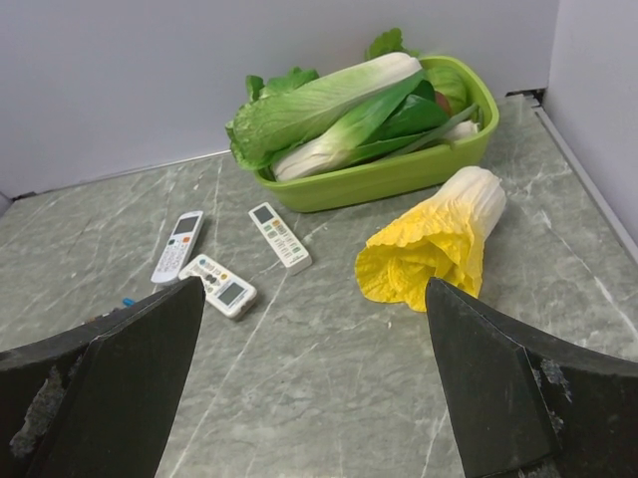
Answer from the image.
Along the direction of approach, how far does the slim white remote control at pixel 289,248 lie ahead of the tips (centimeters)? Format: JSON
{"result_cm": 24.6}
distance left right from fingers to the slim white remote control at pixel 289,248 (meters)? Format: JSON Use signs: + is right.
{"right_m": -0.046}
